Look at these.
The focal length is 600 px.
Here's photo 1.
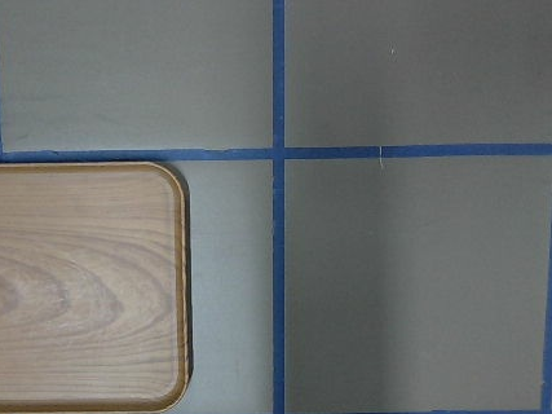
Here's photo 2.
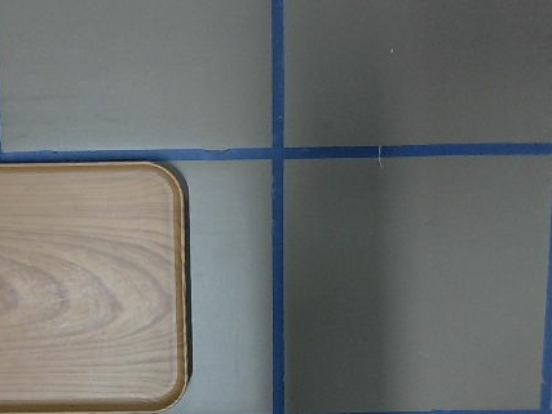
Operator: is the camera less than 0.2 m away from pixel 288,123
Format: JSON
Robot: {"estimate": false}
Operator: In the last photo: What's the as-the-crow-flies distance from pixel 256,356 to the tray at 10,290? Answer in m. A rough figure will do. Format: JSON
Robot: {"estimate_m": 0.23}
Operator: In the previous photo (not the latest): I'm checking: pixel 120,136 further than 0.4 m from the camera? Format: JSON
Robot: {"estimate": true}
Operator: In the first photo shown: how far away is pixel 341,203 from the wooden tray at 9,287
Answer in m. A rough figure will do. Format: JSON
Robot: {"estimate_m": 0.30}
